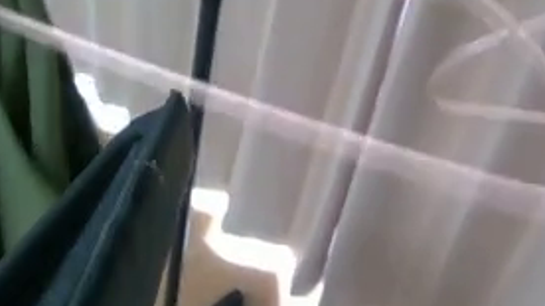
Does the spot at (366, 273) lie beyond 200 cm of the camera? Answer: no
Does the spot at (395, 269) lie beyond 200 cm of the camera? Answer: no
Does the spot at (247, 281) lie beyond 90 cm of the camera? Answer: yes
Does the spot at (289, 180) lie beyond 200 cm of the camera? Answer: no
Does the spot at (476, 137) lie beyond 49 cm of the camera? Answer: yes
